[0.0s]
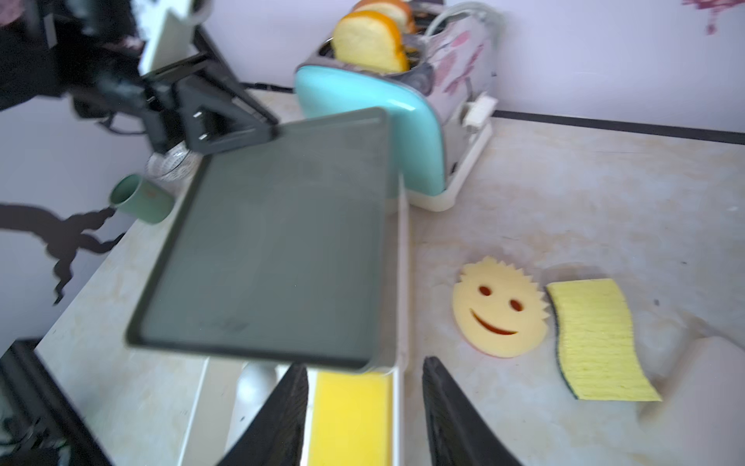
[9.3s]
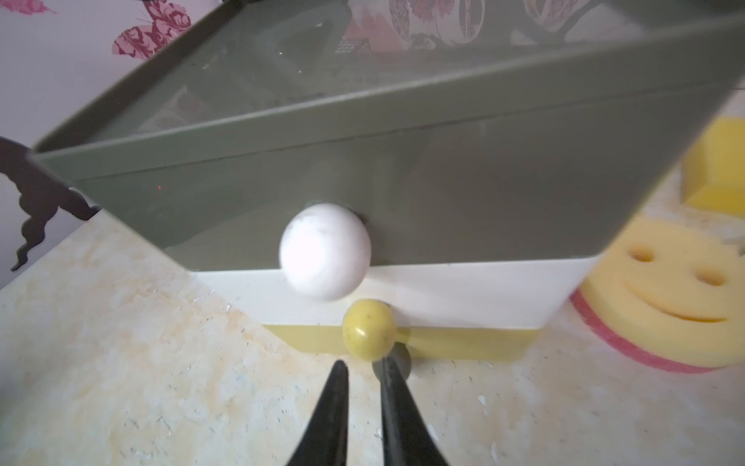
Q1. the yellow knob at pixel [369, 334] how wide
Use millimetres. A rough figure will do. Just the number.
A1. 28

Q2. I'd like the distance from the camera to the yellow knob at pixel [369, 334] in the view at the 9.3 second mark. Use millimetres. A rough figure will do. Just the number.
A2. 125

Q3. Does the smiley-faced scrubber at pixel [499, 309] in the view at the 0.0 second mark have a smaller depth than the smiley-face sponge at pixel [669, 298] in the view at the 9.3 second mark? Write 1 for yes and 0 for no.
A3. 0

